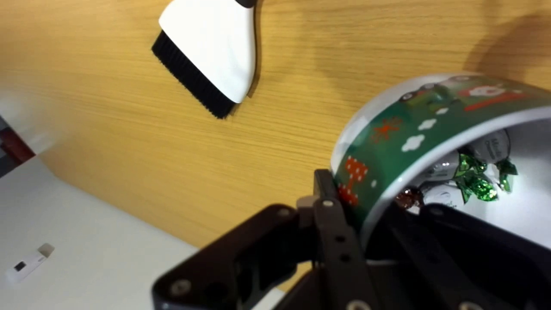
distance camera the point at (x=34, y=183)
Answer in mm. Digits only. 1505
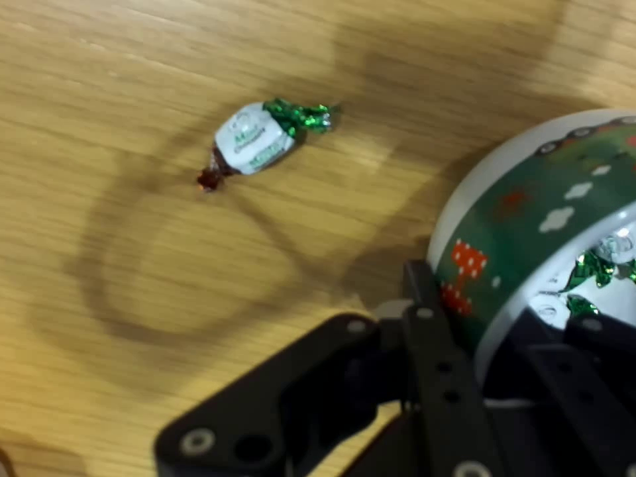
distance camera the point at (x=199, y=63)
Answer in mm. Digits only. 163
